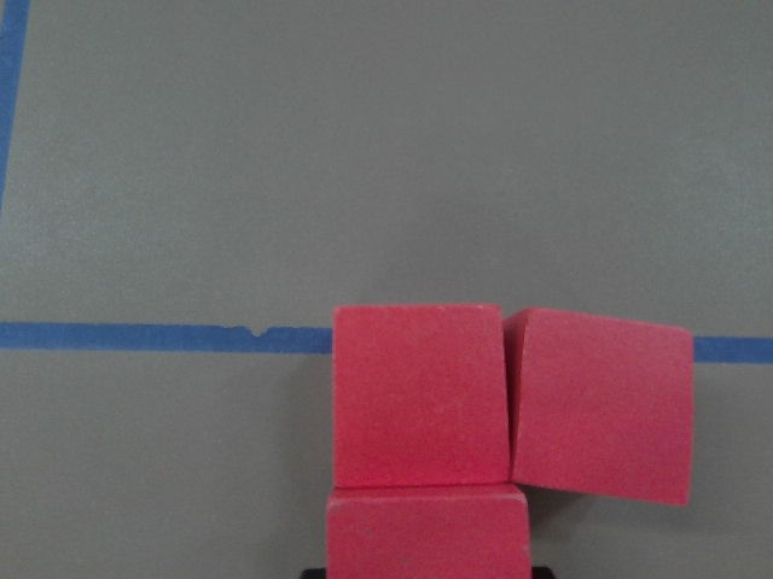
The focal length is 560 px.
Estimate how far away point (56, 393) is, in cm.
20.1
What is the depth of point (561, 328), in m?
0.165
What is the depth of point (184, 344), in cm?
20.6
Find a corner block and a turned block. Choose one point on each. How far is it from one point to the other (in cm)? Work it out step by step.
Corner block: pixel (419, 391), depth ~ 16.1 cm
Turned block: pixel (600, 404), depth ~ 16.2 cm
Difference in the image plane ~ 5.3 cm
Depth difference = 16.2 - 16.1 = 0.1 cm
Total distance = sqrt(difference in the image plane**2 + depth difference**2) = sqrt(5.3**2 + 0.1**2) = 5.3 cm
